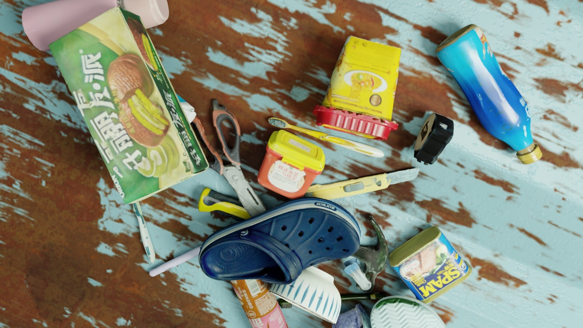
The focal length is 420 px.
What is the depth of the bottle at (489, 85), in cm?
60.2
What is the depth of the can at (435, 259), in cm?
67.5
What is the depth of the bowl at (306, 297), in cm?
67.4
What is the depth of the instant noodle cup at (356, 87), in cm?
59.5
